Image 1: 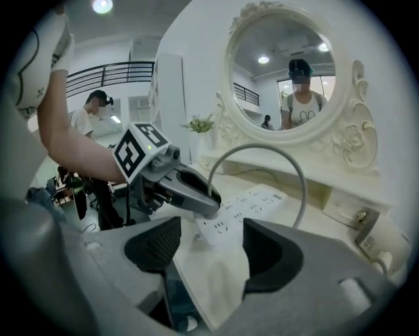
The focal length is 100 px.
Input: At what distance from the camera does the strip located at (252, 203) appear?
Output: 200mm.
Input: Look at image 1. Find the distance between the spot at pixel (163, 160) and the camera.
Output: 146mm.
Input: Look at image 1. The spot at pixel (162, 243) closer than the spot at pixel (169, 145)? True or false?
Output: True.
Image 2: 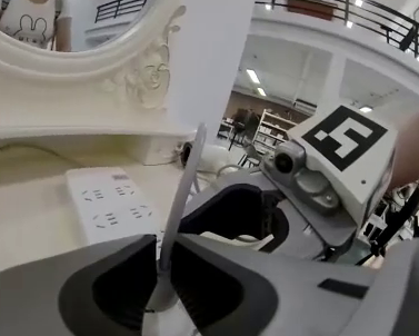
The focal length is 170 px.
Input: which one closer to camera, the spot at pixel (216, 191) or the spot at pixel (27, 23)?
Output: The spot at pixel (216, 191).
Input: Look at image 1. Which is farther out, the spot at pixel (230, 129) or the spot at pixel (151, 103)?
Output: The spot at pixel (151, 103).
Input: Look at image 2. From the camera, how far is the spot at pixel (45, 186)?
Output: 162mm.
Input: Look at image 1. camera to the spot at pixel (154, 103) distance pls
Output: 1270mm.
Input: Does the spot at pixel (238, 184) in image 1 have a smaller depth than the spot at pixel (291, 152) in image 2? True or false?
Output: False.
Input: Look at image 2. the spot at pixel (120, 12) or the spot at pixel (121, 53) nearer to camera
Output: The spot at pixel (121, 53).
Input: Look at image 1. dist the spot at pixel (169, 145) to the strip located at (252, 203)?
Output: 205mm.
